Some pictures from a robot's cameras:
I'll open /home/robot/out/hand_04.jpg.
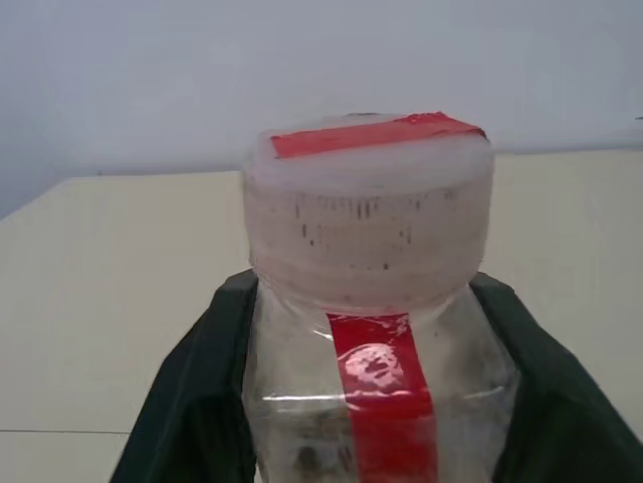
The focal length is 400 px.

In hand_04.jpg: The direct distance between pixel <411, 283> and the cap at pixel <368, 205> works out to 15 mm.
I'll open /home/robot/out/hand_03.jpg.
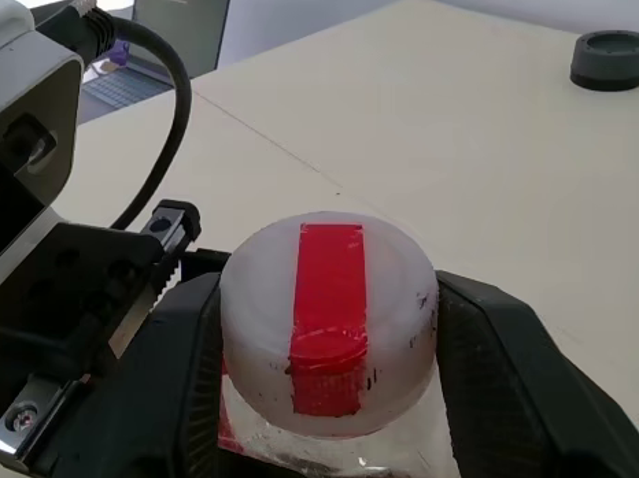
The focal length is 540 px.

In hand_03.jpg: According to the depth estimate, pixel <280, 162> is 512 mm from the camera.
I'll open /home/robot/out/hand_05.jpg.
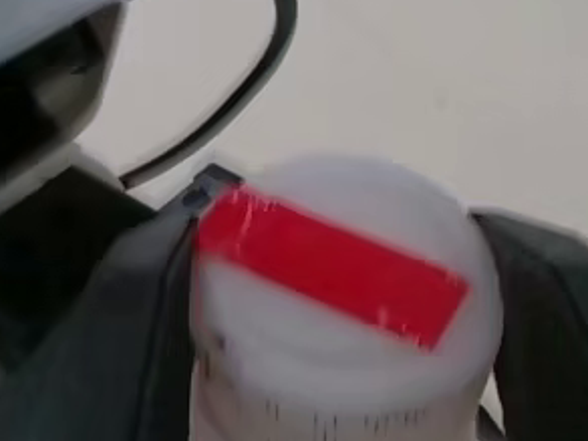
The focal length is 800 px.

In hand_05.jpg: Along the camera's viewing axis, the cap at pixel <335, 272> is 87 mm out.
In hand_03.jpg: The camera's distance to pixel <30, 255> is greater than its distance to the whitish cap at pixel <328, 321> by 51 mm.
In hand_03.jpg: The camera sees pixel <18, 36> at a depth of 98 mm.
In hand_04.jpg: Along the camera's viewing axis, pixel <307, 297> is 65 mm out.
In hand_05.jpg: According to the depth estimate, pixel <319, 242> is 89 mm from the camera.
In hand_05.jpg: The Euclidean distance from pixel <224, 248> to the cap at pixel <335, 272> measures 13 mm.
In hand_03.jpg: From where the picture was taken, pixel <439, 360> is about 94 mm away.
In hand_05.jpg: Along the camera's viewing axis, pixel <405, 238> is 91 mm out.
